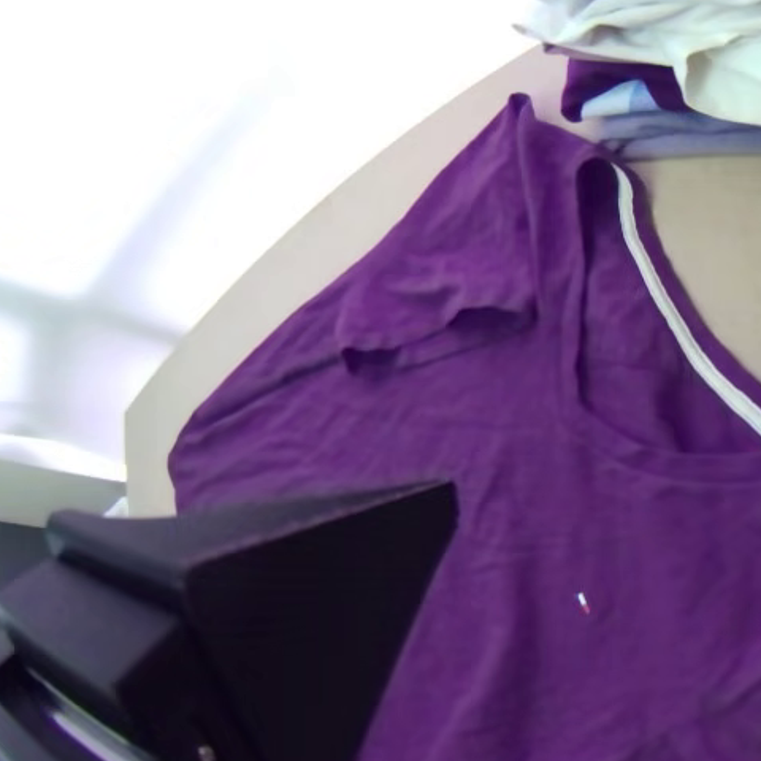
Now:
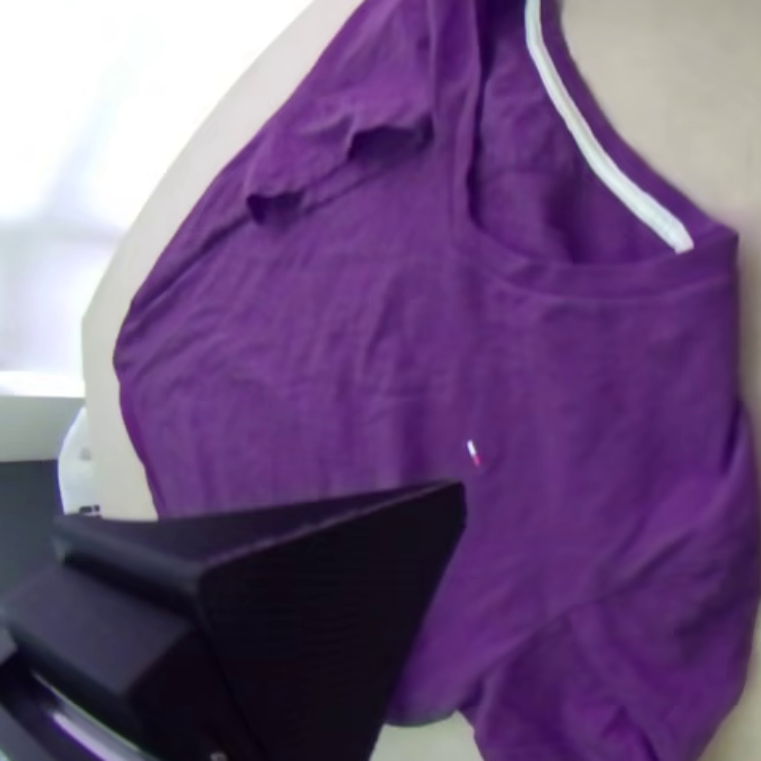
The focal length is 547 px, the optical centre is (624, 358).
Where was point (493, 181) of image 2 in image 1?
[601, 369]
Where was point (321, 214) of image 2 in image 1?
[419, 374]
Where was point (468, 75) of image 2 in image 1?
[570, 263]
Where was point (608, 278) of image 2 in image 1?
[711, 466]
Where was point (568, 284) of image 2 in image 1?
[676, 469]
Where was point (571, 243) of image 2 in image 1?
[677, 433]
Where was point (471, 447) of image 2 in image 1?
[582, 598]
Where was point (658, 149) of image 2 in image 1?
[748, 350]
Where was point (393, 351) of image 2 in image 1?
[504, 512]
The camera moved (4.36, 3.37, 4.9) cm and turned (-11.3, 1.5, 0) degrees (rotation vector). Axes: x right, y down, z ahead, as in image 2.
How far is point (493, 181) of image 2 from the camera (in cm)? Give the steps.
Same point in image 1: (601, 369)
Lens distortion: too large to triangulate
Depth ≈ 25.4 cm
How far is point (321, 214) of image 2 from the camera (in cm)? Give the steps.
Same point in image 1: (419, 374)
Lens distortion: too large to triangulate
Depth ≈ 30.5 cm
